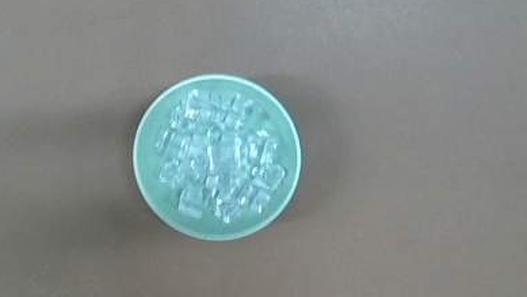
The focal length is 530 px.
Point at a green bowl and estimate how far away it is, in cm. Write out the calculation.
Location: (206, 228)
Endpoints: (133, 157), (300, 157)
Size in the image = 300 - 133 = 167 px
True size: about 13.5 cm
Depth = focal length * true size / size in the image = 530 * 13.5 / 167 = 42.8 cm
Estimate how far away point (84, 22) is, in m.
0.46
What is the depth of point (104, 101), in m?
0.47
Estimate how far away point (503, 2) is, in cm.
44.8
